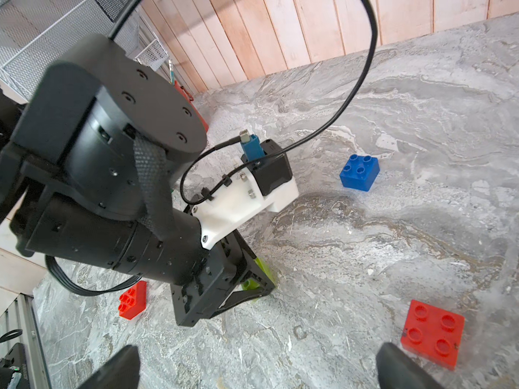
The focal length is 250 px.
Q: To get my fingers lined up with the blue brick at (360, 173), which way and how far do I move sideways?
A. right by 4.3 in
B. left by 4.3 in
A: A
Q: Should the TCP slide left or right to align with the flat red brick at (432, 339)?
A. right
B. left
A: A
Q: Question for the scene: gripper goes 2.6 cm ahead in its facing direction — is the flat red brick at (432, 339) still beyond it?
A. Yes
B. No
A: A
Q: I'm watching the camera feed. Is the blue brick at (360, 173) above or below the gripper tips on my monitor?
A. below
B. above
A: B
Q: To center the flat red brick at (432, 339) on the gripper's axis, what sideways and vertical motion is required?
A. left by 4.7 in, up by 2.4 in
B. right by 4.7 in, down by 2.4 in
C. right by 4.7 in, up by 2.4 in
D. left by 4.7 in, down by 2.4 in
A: B
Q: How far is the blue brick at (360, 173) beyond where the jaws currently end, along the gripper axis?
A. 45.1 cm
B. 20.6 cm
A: B
